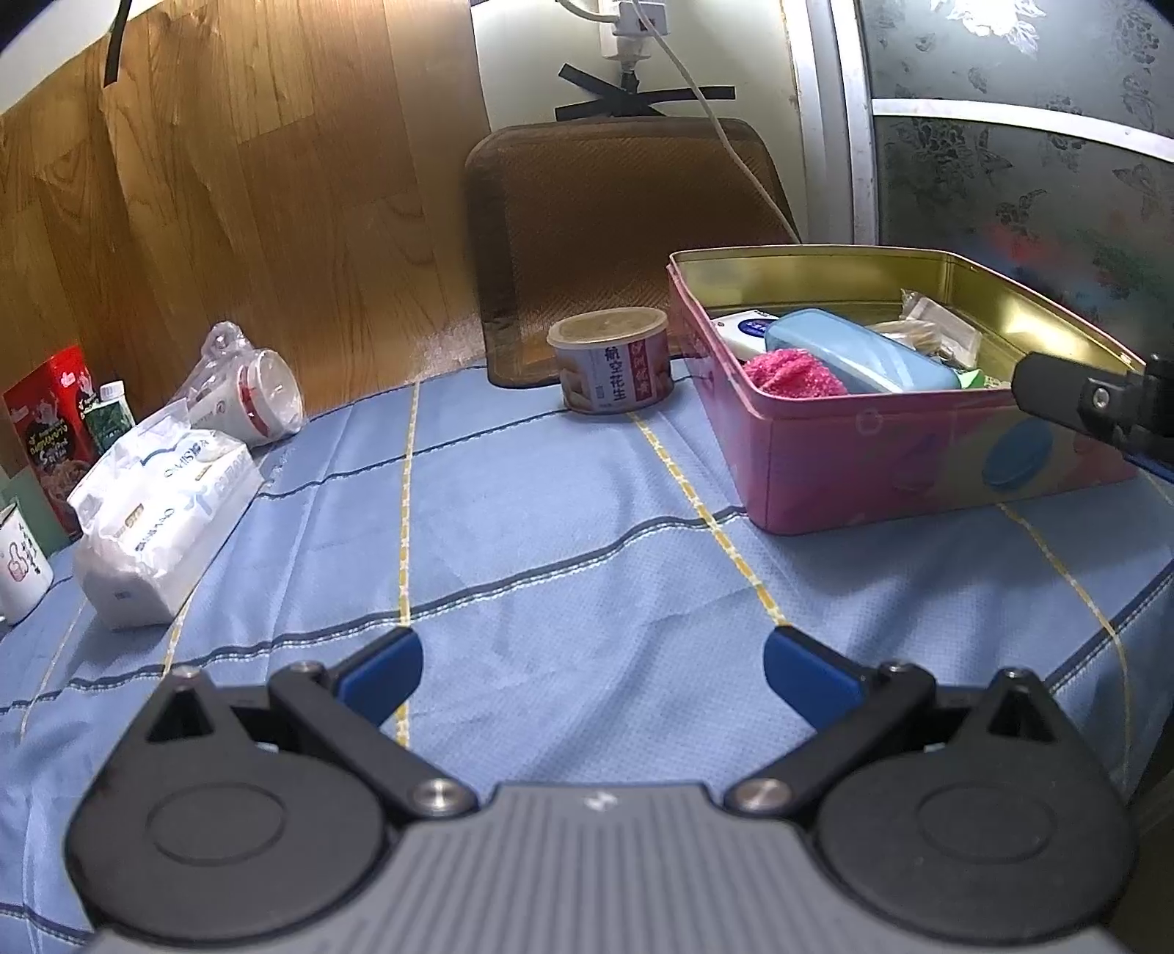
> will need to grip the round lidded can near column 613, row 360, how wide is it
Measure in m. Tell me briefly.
It measures about 0.076 m.
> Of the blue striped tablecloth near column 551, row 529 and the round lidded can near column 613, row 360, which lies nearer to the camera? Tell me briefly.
The blue striped tablecloth is closest.
